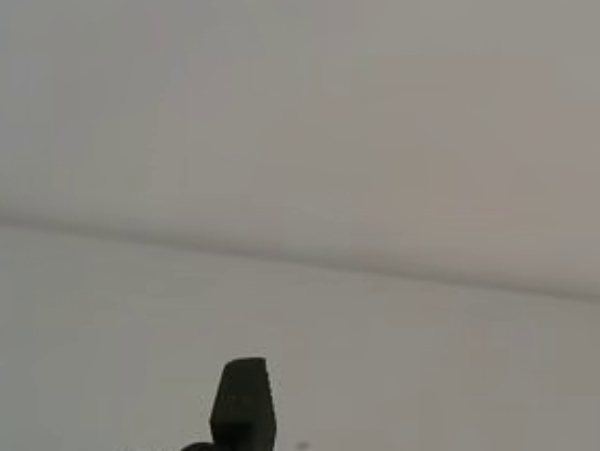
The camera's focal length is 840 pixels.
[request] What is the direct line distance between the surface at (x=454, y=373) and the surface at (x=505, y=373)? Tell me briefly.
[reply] Just about 1.2 in.
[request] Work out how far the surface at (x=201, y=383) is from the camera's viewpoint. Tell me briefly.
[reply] 19.6 in.
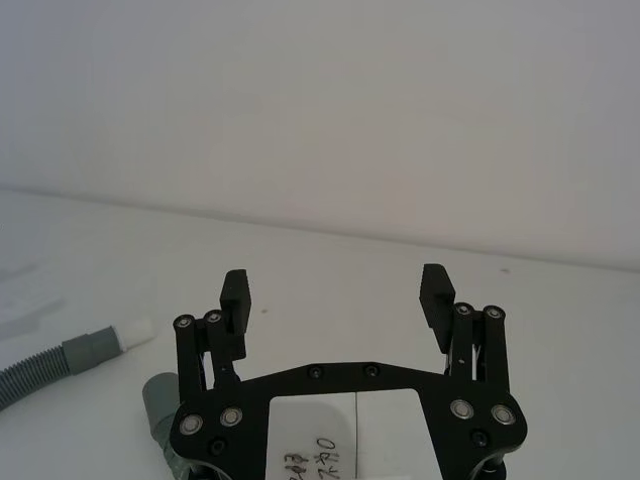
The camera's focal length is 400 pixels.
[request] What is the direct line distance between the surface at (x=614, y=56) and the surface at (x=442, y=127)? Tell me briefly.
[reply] Just about 7.2 in.
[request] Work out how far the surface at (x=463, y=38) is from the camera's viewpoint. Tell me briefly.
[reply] 16.8 in.
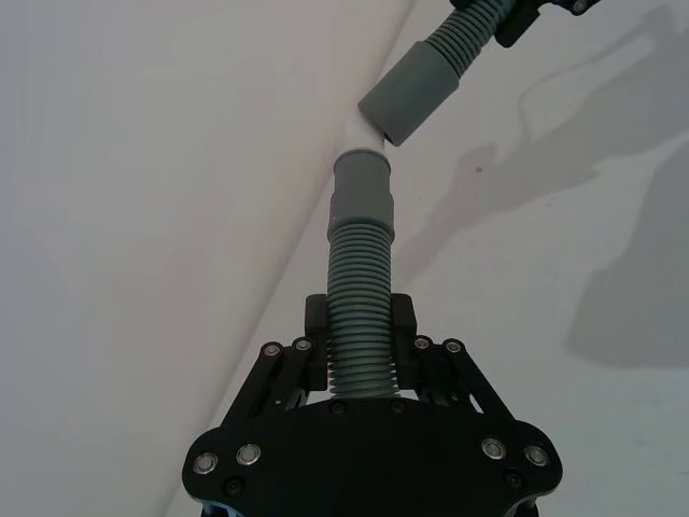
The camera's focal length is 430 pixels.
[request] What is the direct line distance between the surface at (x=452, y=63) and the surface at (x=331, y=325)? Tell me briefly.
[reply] Just about 4.8 in.
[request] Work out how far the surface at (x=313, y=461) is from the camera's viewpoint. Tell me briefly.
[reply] 3.8 in.
